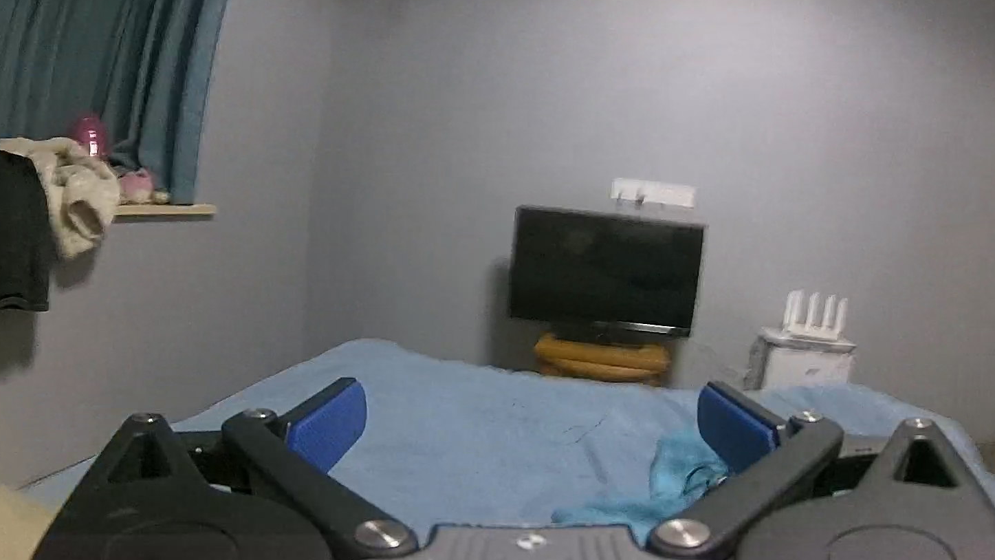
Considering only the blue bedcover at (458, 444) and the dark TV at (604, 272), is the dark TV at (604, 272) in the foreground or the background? The background
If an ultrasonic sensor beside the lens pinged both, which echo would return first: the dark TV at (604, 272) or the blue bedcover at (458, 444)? The blue bedcover
